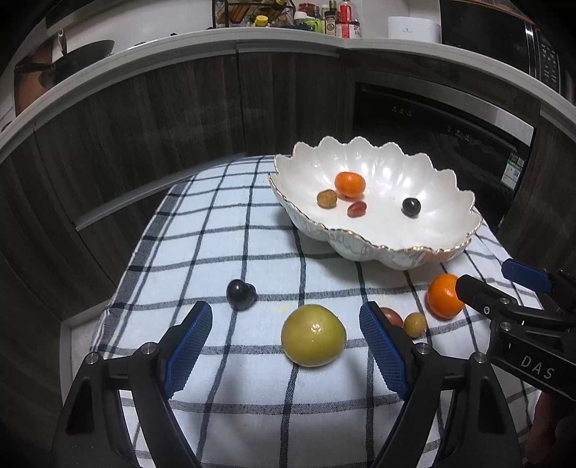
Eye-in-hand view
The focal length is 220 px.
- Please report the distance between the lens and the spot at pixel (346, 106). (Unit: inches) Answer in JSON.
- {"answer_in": 26.4}
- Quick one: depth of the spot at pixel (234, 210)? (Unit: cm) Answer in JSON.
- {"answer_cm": 31.4}
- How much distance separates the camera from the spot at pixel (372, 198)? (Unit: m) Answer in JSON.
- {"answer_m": 0.321}
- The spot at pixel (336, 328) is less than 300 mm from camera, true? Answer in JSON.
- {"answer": true}
